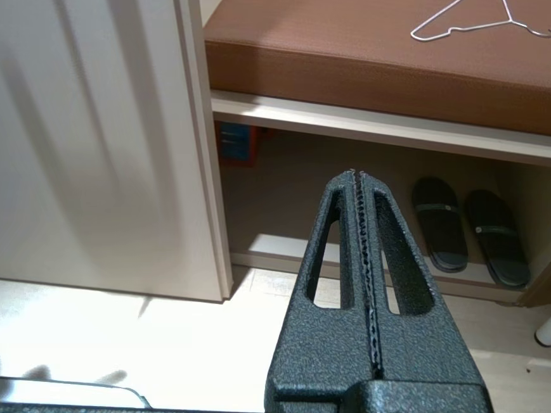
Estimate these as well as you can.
Along the camera's viewing axis, the point at (386, 90) is 0.624 m out.
The distance from the camera to the point at (106, 25) is 0.480 m.
The point at (204, 99) sits 0.557 m from the camera.
The camera sees the point at (75, 152) at a depth of 0.629 m.
The Euclidean distance from the point at (386, 90) to the point at (304, 95) measures 0.131 m.
Of the point at (115, 256) and the point at (304, 95), the more distant from the viewpoint is the point at (115, 256).
The point at (245, 171) sits 1.094 m from the camera.
